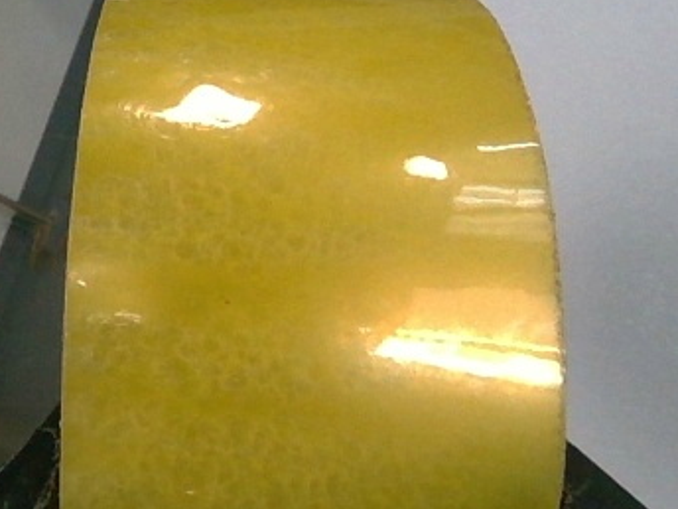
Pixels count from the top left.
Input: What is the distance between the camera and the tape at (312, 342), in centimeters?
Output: ~7.3 centimeters.
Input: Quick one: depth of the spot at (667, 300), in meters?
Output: ~0.415 meters.
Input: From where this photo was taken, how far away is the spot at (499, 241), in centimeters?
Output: ~7.8 centimeters.
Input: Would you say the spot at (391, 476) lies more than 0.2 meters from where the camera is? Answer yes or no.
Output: No.
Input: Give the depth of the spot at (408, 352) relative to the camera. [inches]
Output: ~2.9 inches.
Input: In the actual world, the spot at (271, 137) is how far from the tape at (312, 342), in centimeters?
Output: ~2.1 centimeters.
